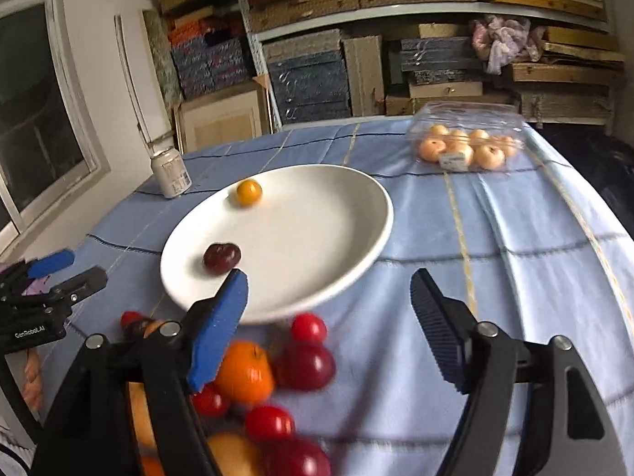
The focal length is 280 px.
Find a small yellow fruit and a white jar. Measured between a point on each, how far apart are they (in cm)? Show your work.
Small yellow fruit: at (248, 192), depth: about 36.4 cm
White jar: at (169, 171), depth: about 46.1 cm
Difference in the image plane: about 19.4 cm
Depth difference = 46.1 - 36.4 = 9.7 cm
Distance = sqrt(difference in the image plane^2 + depth difference^2) = sqrt(19.4^2 + 9.7^2) = 21.7 cm
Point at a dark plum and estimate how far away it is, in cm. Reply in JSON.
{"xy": [221, 258], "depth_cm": 26.4}
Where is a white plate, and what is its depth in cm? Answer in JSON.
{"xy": [332, 221], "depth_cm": 31.8}
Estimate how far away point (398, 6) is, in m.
0.974
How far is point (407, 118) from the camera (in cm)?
55.7
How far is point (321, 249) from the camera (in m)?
0.281
